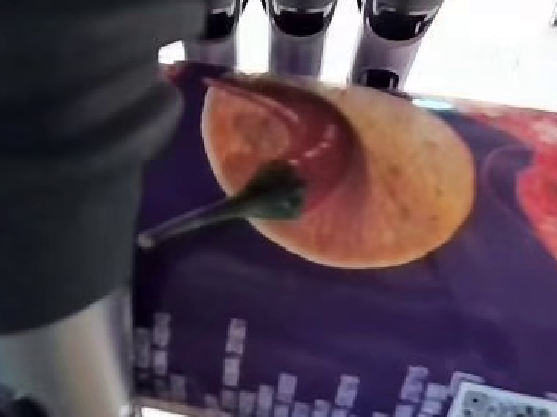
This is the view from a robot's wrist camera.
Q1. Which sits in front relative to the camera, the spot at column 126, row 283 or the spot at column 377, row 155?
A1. the spot at column 126, row 283

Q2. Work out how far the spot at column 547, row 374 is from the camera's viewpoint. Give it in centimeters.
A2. around 8.3 cm

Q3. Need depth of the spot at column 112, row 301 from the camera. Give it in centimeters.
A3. around 6.6 cm

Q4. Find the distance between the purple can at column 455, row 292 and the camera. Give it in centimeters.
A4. around 8.4 cm

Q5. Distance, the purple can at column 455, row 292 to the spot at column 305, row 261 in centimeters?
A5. around 2.6 cm

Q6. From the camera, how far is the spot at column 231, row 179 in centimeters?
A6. around 8.7 cm

